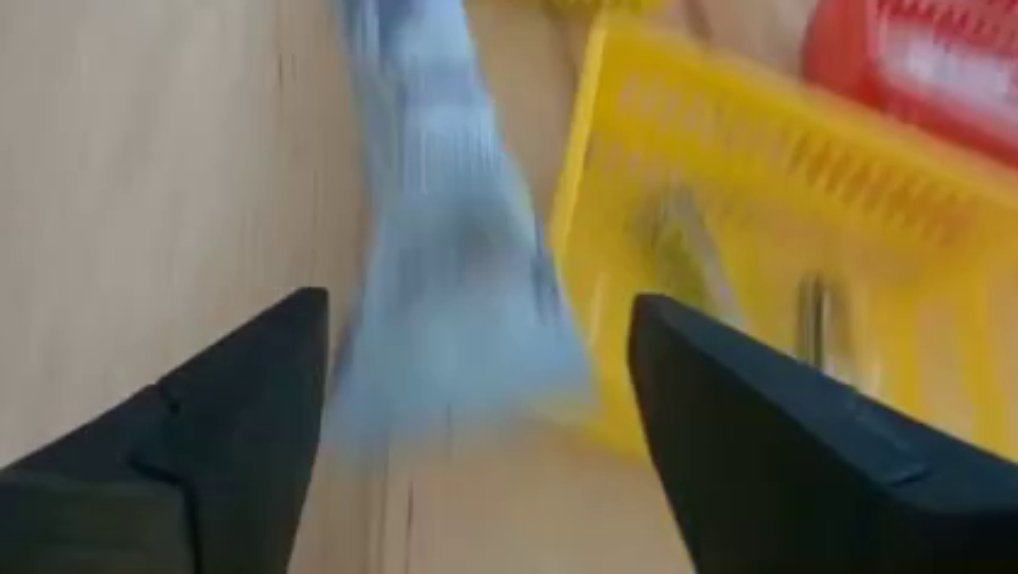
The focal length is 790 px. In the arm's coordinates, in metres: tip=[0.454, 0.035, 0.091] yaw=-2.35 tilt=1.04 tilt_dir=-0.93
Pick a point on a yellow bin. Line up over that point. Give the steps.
Yellow bin: at (841, 205)
Going straight down, the gripper lands at: (496, 319)
Error right in the picture ≈ 0.143 m
Error up in the picture ≈ 0.095 m
Picture right, in the arm's axes = (cos(yaw), sin(yaw)) = (cos(-2.35), sin(-2.35)) = (-0.703, -0.711)
Picture up, in the arm's axes = (-sin(yaw), cos(yaw)) = (0.711, -0.703)
Move = error right * picture right + error up * picture up = 0.143 * (-0.703, -0.711) + 0.095 * (0.711, -0.703) = (-0.033, -0.168) m
New position = tip + move = (0.454, 0.035) + (-0.033, -0.168) = (0.421, -0.133) m
Distance to move = sqrt((-0.033)^2 + (-0.168)^2) = 0.171 m
Already lined up (within 0.02 m)? 0.171 >= 0.02, so no
